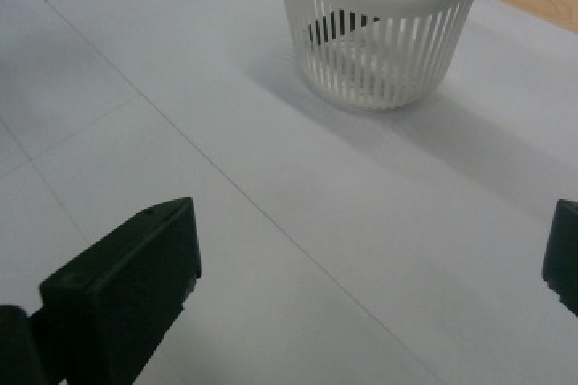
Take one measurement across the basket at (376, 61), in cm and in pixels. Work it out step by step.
True size ≈ 11.3 cm
Opposite edges: (296, 55), (451, 55)
Size in pixels = 451 - 296 = 155 px
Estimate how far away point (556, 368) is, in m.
0.175
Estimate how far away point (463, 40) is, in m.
0.304
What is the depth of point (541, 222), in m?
0.215
